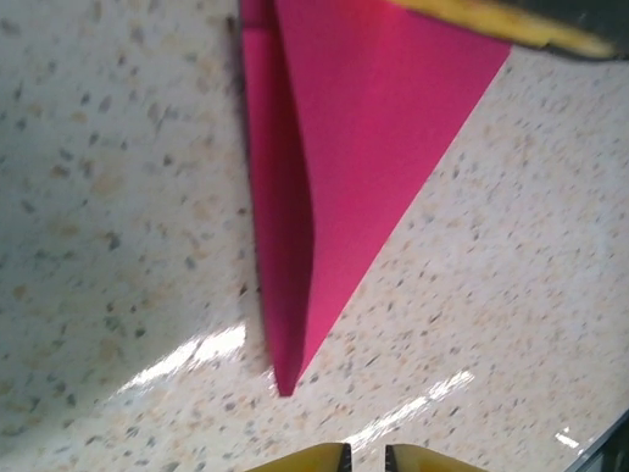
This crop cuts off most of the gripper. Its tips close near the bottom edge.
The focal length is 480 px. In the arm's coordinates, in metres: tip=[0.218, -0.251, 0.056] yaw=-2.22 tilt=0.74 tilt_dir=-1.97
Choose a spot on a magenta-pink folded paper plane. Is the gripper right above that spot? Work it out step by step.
Magenta-pink folded paper plane: pixel (337, 145)
Spot straight below the gripper: (250, 377)
Offset right in the picture ≈ 0.028 m
Offset up in the picture ≈ 0.059 m
Picture right, in the arm's axes = (cos(yaw), sin(yaw)) = (cos(-2.22), sin(-2.22)) = (-0.605, -0.797)
Picture up, in the arm's axes = (-sin(yaw), cos(yaw)) = (0.797, -0.605)
Move = offset right × picture right + offset up × picture up = 0.028 × (-0.605, -0.797) + 0.059 × (0.797, -0.605) = (0.030, -0.058) m
Target = tip + move = (0.218, -0.251) + (0.030, -0.058) = (0.248, -0.309) m
Distance to move = √(0.030² + (-0.058)²) = 0.065 m
Lined up (within 0.02 m)? 0.065 ≥ 0.02, so no
